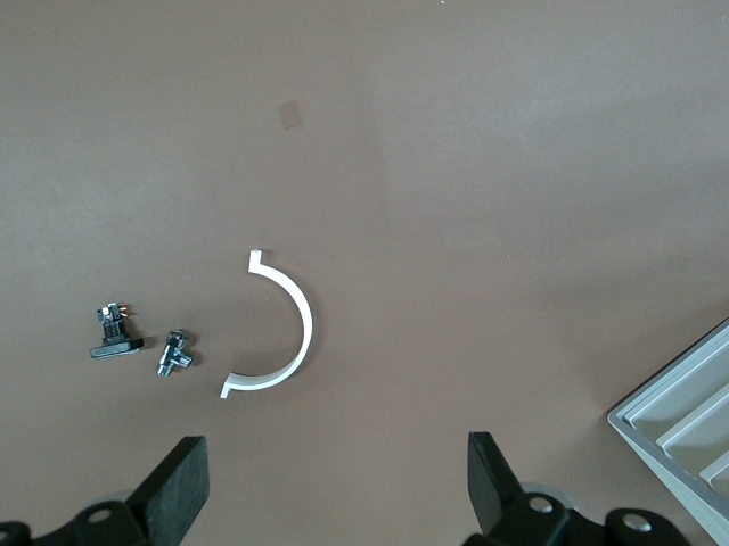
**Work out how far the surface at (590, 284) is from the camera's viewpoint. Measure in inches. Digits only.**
22.0

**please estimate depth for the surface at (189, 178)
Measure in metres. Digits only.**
0.530

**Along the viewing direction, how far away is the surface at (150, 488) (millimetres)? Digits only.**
116

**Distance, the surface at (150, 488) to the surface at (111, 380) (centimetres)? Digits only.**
54.3

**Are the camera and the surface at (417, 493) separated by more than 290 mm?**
Yes.

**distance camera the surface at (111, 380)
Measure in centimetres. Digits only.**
57.5

